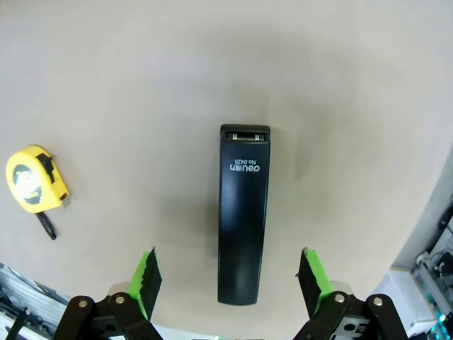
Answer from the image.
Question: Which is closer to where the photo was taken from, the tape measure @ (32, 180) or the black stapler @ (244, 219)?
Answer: the black stapler

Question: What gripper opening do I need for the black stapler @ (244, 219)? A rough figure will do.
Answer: about 27 millimetres

